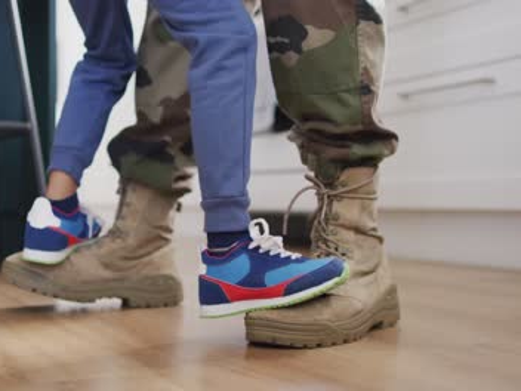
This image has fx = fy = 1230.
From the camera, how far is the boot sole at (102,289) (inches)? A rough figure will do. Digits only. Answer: 78
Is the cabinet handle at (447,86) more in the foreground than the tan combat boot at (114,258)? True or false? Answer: false
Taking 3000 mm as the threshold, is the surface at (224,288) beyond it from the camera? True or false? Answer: false
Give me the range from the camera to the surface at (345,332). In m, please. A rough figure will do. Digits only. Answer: 1.71
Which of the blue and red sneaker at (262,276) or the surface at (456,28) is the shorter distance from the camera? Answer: blue and red sneaker at (262,276)
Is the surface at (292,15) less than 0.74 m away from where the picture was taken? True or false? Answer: false
